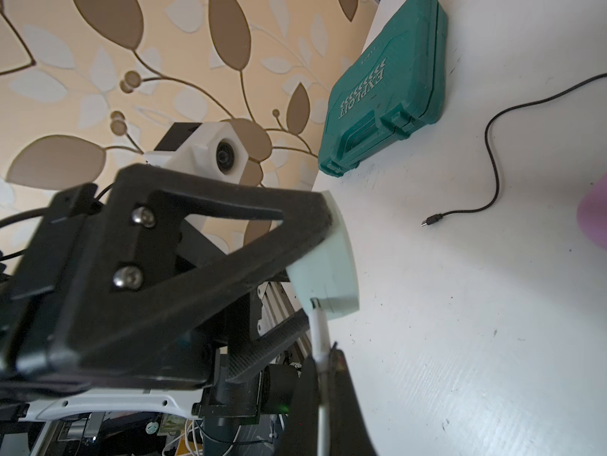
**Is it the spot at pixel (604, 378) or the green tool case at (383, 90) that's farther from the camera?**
green tool case at (383, 90)

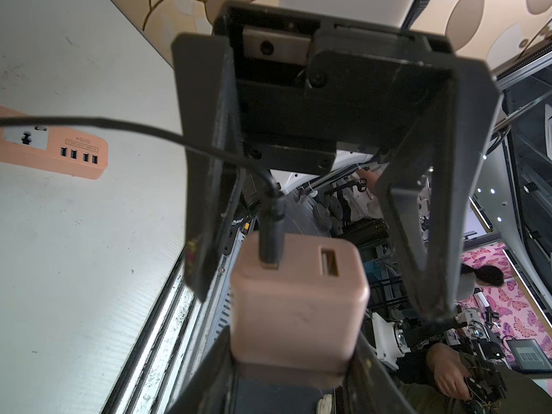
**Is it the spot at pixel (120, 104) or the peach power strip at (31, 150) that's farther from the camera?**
spot at pixel (120, 104)

